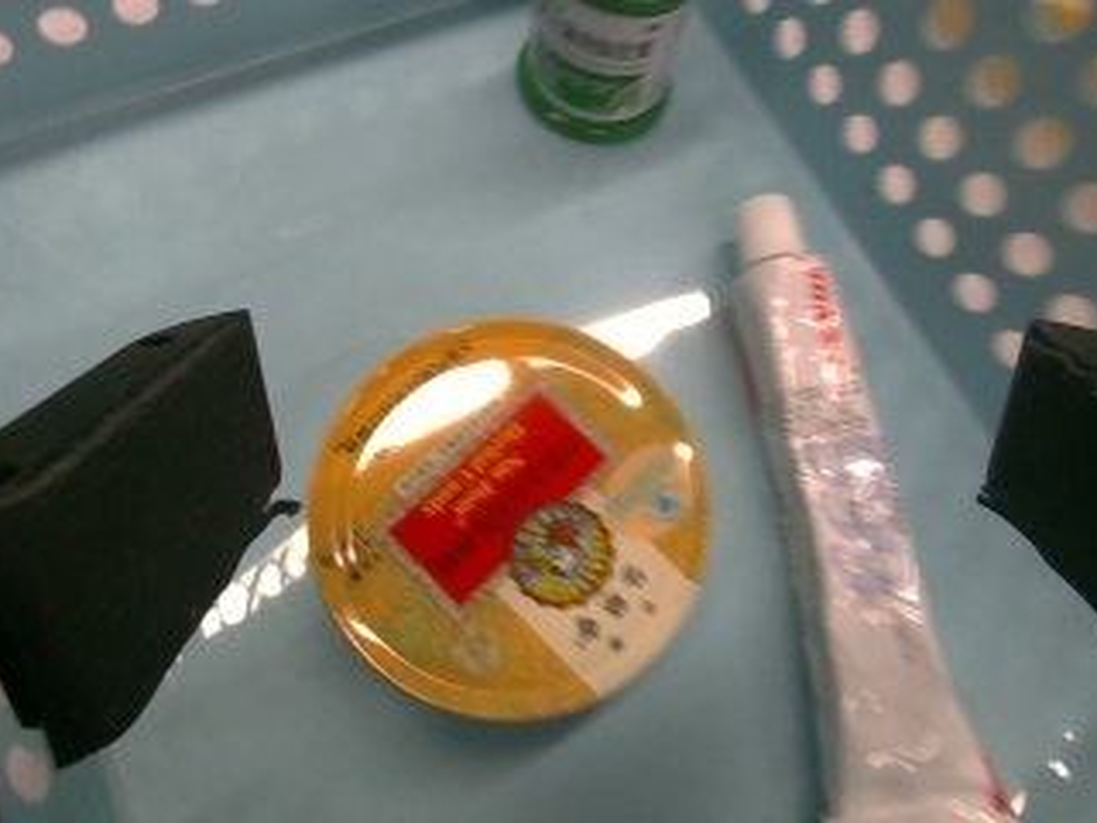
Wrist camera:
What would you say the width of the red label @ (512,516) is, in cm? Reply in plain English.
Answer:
Edge to edge, the red label @ (512,516) spans 1.5 cm.
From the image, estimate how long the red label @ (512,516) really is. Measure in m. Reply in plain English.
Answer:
Along its longest axis, the red label @ (512,516) measures 0.035 m.
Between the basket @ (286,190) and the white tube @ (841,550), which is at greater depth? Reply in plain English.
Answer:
As for the basket @ (286,190) and the white tube @ (841,550), the farther away is the basket.
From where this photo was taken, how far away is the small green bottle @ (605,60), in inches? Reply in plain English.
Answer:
The z-distance from the camera to the small green bottle @ (605,60) is 6.3 in.
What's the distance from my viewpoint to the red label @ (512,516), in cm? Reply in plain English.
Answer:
Seen from the camera, the red label @ (512,516) lies at a depth of 12.8 cm.
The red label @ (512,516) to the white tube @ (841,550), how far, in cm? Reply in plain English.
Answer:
The real-world distance between the red label @ (512,516) and the white tube @ (841,550) is approximately 6.3 cm.
